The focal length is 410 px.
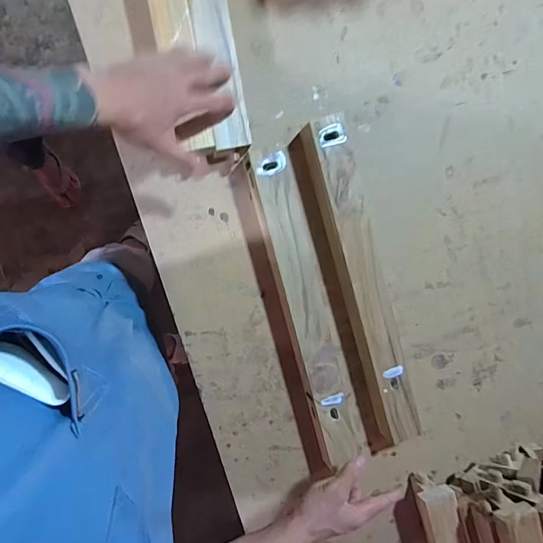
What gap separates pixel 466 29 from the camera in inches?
24.83

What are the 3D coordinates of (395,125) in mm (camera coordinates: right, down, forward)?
(166, -197, 617)

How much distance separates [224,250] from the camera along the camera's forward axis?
0.566 meters

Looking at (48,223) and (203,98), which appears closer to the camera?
(203,98)

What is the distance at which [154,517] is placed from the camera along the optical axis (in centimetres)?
28.2

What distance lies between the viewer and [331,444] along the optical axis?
1.861 ft

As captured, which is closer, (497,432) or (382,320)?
(382,320)

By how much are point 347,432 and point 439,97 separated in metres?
0.480

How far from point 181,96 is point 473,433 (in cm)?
64.4

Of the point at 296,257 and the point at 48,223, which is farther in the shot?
the point at 48,223

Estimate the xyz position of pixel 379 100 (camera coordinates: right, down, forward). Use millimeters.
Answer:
(142, -229, 610)

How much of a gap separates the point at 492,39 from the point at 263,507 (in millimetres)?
740

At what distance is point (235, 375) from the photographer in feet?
1.893

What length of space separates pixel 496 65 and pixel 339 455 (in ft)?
1.906

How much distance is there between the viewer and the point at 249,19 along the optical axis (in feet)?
1.862

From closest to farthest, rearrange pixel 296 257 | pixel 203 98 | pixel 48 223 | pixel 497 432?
pixel 203 98 → pixel 296 257 → pixel 497 432 → pixel 48 223

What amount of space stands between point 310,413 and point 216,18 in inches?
20.92

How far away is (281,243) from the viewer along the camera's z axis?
0.538m

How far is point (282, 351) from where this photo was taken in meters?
0.591

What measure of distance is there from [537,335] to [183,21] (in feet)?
2.195

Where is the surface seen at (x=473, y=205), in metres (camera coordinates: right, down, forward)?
(0.285, -0.090, 0.646)

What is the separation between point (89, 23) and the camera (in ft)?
1.700

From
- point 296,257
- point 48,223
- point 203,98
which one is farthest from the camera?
point 48,223
